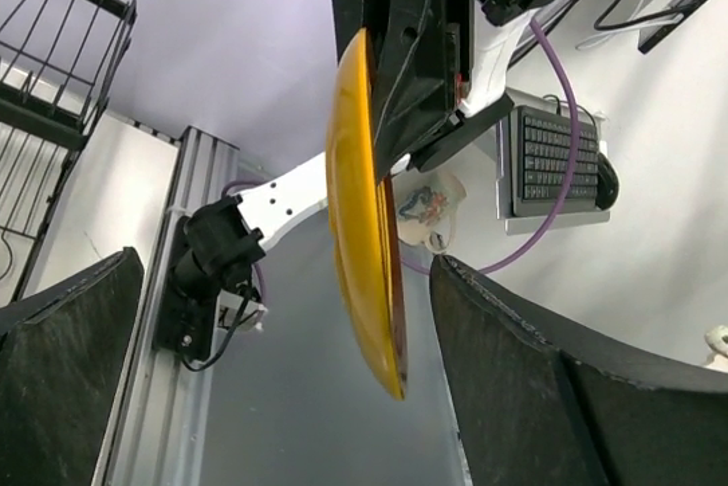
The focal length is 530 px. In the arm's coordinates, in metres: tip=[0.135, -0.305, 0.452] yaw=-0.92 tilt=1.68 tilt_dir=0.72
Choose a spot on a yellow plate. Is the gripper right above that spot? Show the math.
Yellow plate: at (362, 210)
Spot straight below the gripper: below the image
Gap right in the image ≈ 0.020 m
Gap up in the image ≈ 0.021 m
Image right, in the arm's axes = (cos(yaw), sin(yaw)) = (cos(-0.92), sin(-0.92)) = (0.606, -0.796)
Image up, in the arm's axes = (-sin(yaw), cos(yaw)) = (0.796, 0.606)
Move = gap right · image right + gap up · image up = 0.020 · (0.606, -0.796) + 0.021 · (0.796, 0.606) = (0.029, -0.003) m
New position = tip + move = (0.135, -0.305) + (0.029, -0.003) = (0.164, -0.308) m
Length of the move = √(0.029² + (-0.003)²) = 0.029 m
Lined up (within 0.02 m)? 0.029 ≥ 0.02, so no
